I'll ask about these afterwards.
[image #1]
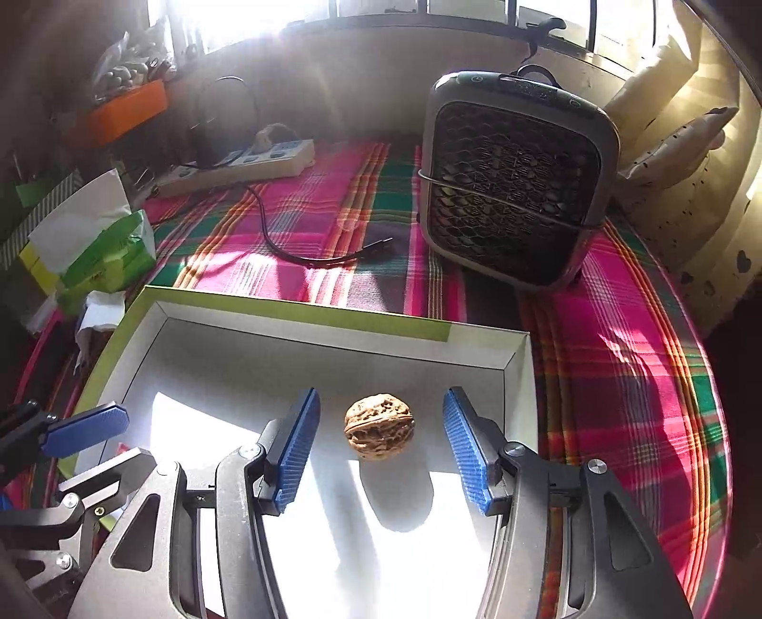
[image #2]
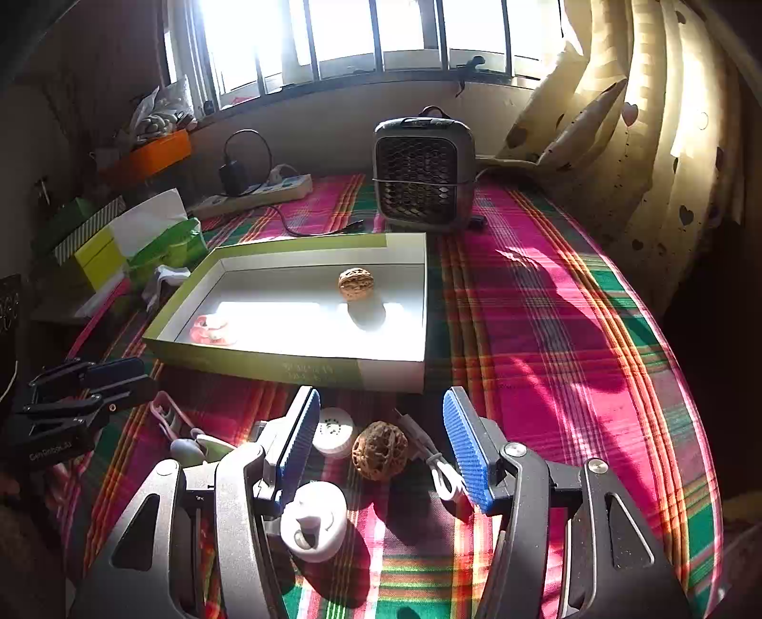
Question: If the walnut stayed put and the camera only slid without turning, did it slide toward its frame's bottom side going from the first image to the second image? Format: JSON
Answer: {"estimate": "yes"}

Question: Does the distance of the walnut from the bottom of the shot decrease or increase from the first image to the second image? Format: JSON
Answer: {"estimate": "increase"}

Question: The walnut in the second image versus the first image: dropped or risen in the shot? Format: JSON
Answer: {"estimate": "risen"}

